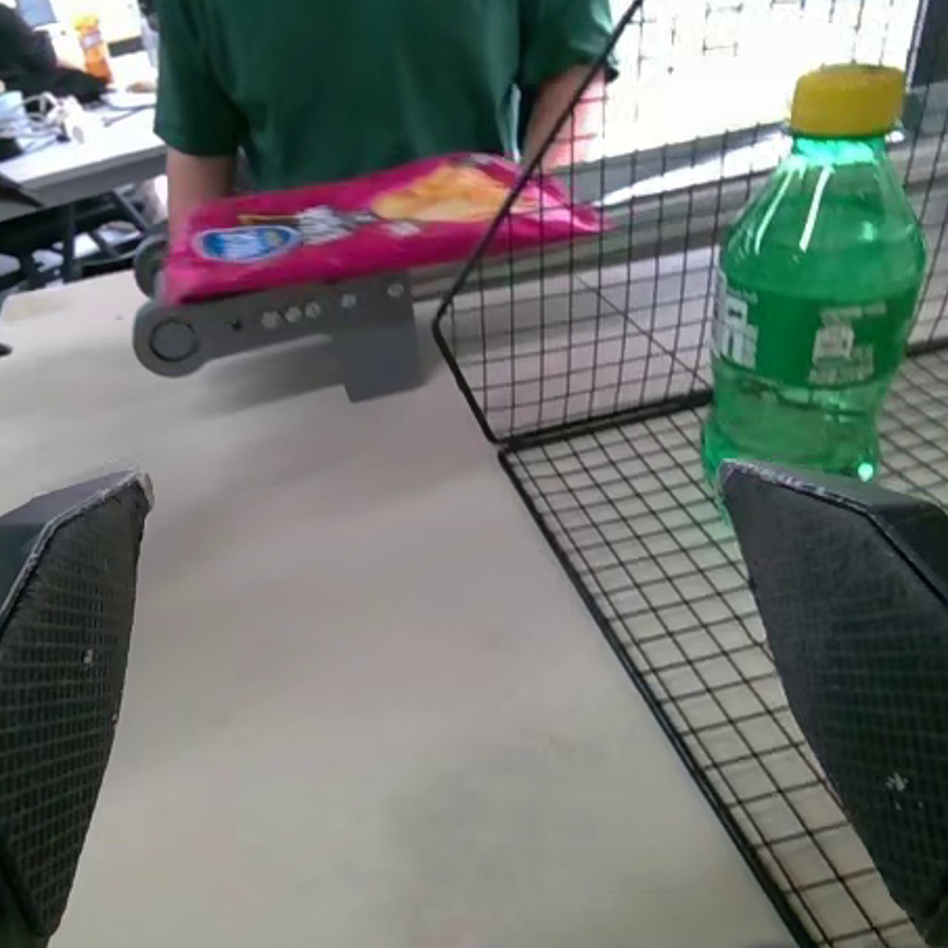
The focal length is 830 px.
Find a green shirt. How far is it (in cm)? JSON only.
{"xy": [321, 65], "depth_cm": 87.0}
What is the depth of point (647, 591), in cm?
31.0
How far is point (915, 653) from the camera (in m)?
0.068
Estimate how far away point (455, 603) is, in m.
0.319
